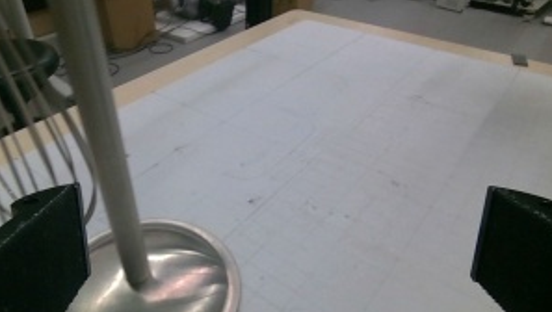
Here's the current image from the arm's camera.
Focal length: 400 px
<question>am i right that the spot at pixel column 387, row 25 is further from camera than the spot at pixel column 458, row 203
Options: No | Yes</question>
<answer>Yes</answer>
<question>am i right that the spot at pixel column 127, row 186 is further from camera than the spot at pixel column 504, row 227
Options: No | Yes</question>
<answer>Yes</answer>
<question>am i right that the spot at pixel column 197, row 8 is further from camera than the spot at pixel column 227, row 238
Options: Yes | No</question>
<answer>Yes</answer>
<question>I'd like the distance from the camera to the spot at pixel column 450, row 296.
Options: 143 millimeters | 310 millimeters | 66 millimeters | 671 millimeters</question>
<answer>310 millimeters</answer>
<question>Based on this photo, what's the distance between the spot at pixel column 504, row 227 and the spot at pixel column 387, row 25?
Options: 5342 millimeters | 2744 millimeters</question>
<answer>2744 millimeters</answer>
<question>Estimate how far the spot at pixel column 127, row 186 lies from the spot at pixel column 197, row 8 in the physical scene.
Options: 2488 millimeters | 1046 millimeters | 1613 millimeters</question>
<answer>2488 millimeters</answer>
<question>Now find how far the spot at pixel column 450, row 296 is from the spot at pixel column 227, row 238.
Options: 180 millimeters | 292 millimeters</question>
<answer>180 millimeters</answer>
